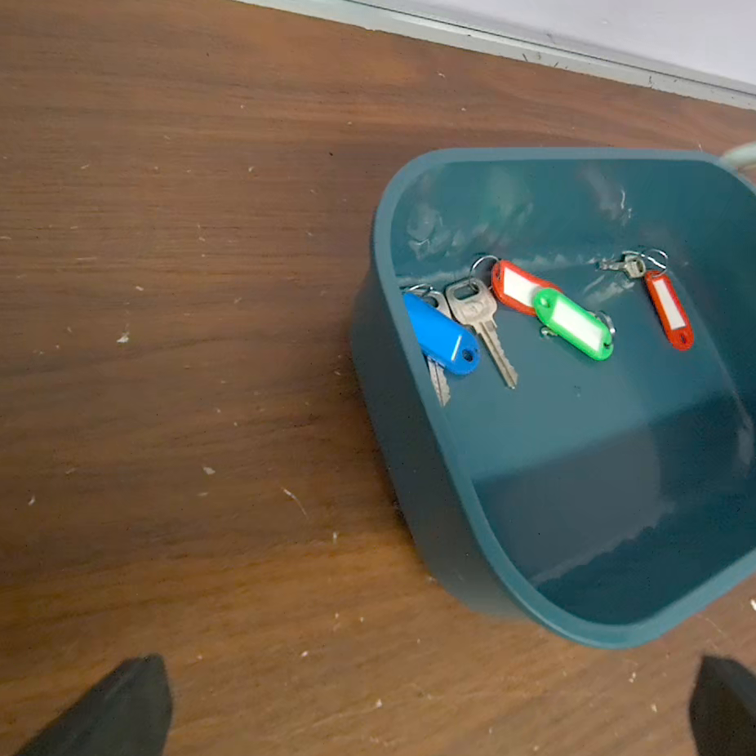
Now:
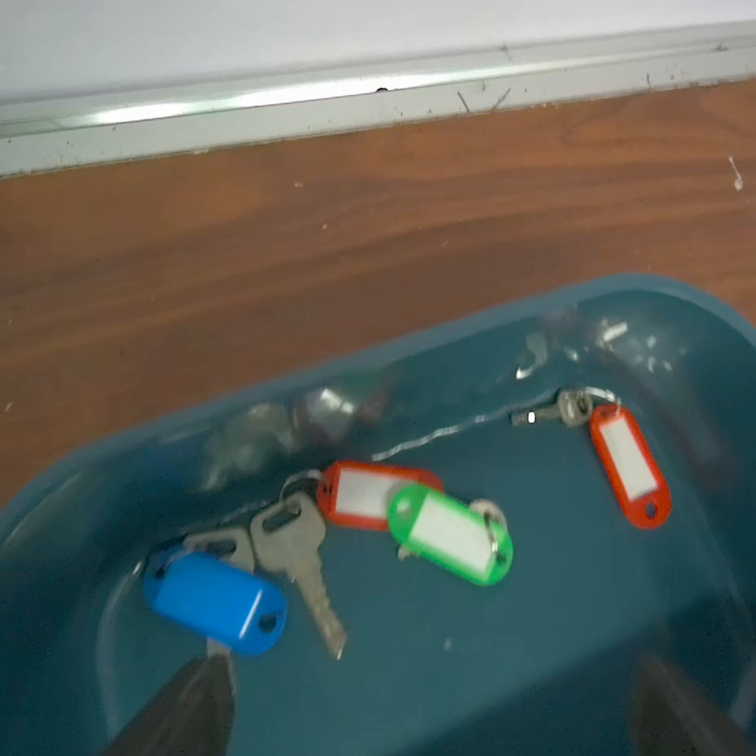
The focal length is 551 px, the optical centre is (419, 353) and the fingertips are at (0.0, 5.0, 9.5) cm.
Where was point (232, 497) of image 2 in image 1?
[434, 266]
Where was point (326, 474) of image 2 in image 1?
[494, 268]
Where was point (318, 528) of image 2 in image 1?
[491, 303]
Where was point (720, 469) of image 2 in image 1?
[728, 310]
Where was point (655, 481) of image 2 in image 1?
[684, 322]
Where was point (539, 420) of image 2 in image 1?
[615, 269]
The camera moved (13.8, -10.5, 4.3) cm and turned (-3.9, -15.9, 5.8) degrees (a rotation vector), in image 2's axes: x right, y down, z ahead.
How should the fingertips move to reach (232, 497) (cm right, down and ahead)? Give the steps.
Match in image 1: (434, 266)
Lens distortion: small
Without the rotation = (434, 266) rotated by (3.9, 15.9, -5.8) degrees = (582, 213)
Shift in x = 582 - 232 = 350 px
Pixels from centre = 582 - 419 = 163 px
Depth = (focal length * move right - pixels from centre * move ahead) / shift = (551 * 13.8 - 163 * 4.3) / 350 = (7603.8 - 700.9) / 350 = 6902.9 / 350 = 19.7 cm
Right of the camera: about -6.7 cm
Down from the camera: about 4.8 cm
From the fingertips = (right, down, depth) - fingertips = (-6.7, 4.8, 19.7) - (0.0, 5.0, 9.5) = (-6.7, -0.2, 10.2) cm
Between the fingers? no
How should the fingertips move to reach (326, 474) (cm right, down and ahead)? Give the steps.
Match in image 1: (494, 268)
Lens distortion: small
Without the rotation = (494, 268) rotated by (3.9, 15.9, -5.8) degrees = (650, 204)
Shift in x = 650 - 326 = 324 px
Pixels from centre = 650 - 419 = 231 px
Depth = (focal length * move right - pixels from centre * move ahead) / shift = (551 * 13.8 - 231 * 4.3) / 324 = (7603.8 - 993.3) / 324 = 6610.5 / 324 = 20.4 cm
Right of the camera: about -3.4 cm
Down from the camera: about 4.2 cm
From the fingertips = (right, down, depth) - fingertips = (-3.4, 4.2, 20.4) - (0.0, 5.0, 9.5) = (-3.4, -0.8, 10.9) cm
Between the fingers? no
